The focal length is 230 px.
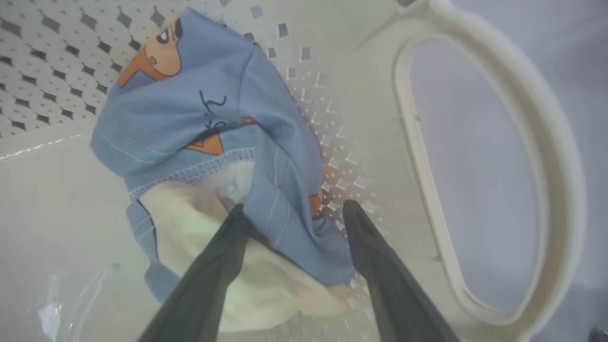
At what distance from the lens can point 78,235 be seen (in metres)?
0.16

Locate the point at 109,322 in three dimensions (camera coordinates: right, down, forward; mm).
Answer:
(-139, 99, 159)

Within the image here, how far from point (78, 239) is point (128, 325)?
2.79 inches

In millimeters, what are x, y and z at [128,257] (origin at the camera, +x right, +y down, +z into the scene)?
(-129, 54, 166)

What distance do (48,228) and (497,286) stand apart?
49.2 cm

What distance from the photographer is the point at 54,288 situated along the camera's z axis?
0.491 ft

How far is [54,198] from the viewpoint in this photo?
0.15m

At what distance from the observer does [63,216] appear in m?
0.15

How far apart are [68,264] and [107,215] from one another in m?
0.04

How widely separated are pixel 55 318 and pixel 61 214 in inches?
2.77

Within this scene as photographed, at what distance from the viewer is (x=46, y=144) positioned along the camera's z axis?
143mm

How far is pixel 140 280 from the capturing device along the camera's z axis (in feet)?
0.55

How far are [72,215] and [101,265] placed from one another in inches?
1.58

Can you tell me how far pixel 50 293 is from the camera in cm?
14.9

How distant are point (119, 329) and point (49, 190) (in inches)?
4.28

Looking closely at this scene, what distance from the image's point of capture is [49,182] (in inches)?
5.88

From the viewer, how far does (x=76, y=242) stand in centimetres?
15.6

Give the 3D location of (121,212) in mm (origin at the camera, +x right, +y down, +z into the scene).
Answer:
(-133, 21, 165)
